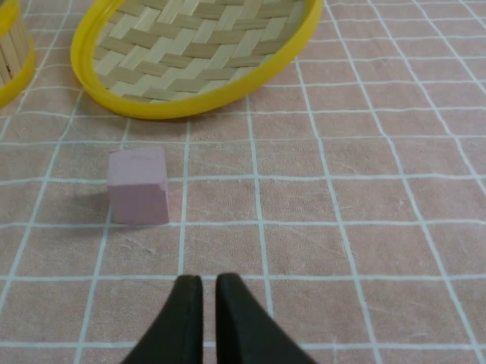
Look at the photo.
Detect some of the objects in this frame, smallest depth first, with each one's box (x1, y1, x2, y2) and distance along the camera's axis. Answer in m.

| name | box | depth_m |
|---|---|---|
| pink cube | [107, 147, 169, 225] | 0.264 |
| yellow-rimmed woven basket | [71, 0, 322, 119] | 0.414 |

